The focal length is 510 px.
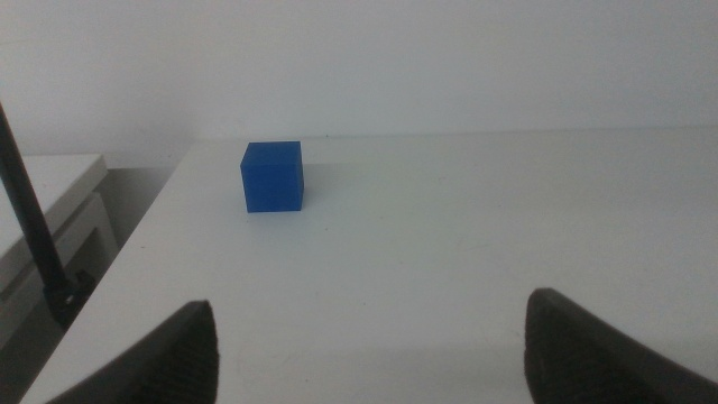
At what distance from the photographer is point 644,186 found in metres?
0.511

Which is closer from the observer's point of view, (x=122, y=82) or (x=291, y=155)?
(x=291, y=155)

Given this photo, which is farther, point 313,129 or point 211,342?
point 313,129

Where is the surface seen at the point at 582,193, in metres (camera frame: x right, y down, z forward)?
(0.216, -0.011, 0.505)

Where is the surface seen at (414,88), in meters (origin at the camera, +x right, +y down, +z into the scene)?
(0.061, -0.143, 0.623)

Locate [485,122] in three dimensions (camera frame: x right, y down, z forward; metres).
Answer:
(0.153, -0.104, 0.644)

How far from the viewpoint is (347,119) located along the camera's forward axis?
0.645m

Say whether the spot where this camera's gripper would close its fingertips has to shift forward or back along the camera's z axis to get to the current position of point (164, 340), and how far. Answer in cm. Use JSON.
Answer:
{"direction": "back", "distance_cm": 2.5}

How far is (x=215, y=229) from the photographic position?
18.58 inches

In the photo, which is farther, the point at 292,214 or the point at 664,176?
the point at 664,176

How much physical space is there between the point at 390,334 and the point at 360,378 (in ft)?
0.138

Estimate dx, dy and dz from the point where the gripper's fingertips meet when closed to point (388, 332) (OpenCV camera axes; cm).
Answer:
(1.3, 5.9, 23.0)

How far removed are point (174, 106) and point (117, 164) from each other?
12.3 centimetres

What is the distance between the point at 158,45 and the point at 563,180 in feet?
1.584

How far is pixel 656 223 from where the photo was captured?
452 mm

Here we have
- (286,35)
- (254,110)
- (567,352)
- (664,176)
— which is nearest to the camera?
(567,352)

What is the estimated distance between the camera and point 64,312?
475mm

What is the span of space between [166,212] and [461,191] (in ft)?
0.972

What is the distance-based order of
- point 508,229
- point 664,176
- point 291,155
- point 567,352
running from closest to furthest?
point 567,352, point 508,229, point 291,155, point 664,176

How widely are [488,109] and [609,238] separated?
25.5 cm

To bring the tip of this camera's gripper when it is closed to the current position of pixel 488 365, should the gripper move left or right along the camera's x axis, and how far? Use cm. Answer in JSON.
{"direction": "right", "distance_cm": 7.4}

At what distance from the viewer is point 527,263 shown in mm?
409

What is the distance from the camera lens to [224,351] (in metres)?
0.338

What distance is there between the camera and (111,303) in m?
0.386

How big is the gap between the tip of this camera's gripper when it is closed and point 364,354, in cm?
22.4

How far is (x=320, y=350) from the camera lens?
336 millimetres

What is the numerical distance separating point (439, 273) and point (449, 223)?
76mm
